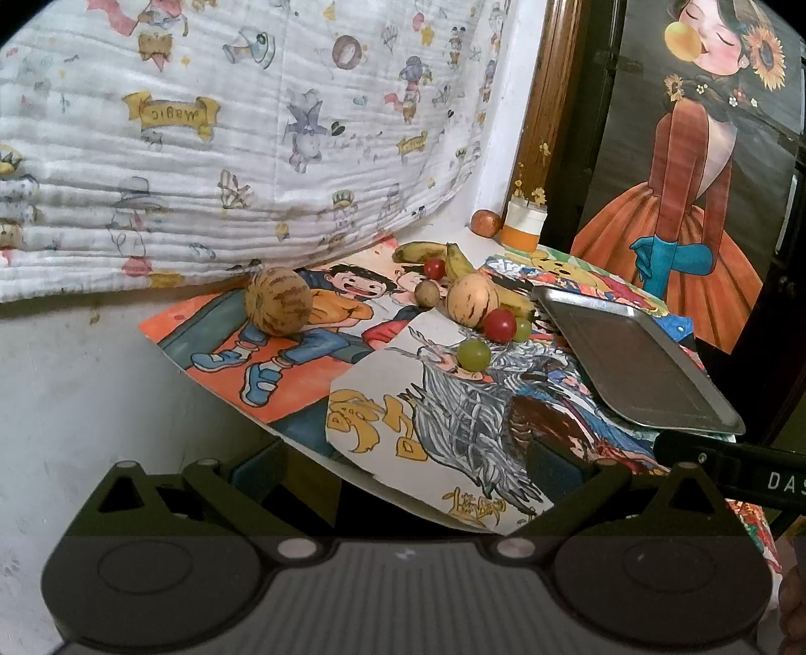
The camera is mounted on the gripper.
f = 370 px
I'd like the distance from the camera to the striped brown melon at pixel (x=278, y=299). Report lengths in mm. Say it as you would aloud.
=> Two hundred forty-seven millimetres.
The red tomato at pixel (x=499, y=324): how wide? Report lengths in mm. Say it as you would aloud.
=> Thirty-one millimetres.
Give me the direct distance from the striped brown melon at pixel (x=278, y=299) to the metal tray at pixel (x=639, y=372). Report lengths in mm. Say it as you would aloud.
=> Three hundred sixty-nine millimetres.
